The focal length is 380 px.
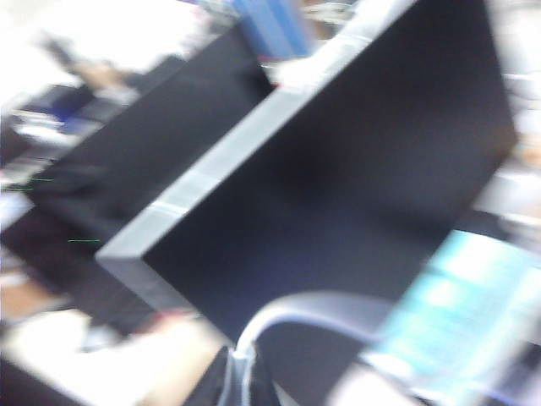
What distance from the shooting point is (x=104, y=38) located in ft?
11.90

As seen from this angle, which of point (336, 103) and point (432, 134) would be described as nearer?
point (336, 103)

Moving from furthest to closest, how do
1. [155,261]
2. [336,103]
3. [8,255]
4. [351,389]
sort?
[351,389], [8,255], [336,103], [155,261]

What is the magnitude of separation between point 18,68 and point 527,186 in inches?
158.85

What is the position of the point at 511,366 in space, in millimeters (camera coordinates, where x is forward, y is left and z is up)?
(514, -313, -217)

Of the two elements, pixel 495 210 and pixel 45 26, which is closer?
pixel 495 210

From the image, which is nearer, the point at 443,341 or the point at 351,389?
the point at 443,341

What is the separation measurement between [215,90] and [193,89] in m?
0.04

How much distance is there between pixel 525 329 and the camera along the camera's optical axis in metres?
0.53

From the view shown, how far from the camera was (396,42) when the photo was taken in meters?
0.39

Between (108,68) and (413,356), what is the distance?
330.2 cm

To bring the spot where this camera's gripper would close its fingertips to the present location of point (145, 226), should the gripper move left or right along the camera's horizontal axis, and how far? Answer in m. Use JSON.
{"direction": "left", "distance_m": 0.103}

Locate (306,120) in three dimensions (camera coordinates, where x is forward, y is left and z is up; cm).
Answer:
(35.9, -2.7, 7.8)

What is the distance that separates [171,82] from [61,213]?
29.3cm

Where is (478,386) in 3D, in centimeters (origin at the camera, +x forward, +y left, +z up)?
(49.5, -25.9, -23.4)

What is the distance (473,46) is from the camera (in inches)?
17.87

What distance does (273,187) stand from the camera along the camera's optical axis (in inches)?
13.93

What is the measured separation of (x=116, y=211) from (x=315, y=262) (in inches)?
16.21

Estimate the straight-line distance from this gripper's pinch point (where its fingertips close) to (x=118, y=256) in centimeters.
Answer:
25.3

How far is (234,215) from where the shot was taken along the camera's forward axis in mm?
340

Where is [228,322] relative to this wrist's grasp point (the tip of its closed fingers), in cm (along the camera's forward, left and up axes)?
(26.3, 3.6, -7.3)

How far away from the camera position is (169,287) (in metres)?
0.32

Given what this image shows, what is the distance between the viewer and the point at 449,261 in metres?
0.62

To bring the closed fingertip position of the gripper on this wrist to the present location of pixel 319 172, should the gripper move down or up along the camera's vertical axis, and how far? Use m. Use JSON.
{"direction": "up", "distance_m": 0.069}

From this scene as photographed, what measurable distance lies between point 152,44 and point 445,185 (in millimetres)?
3927

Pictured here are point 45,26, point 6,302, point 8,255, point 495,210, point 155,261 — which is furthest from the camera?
point 45,26

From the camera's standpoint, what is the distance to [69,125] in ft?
8.21
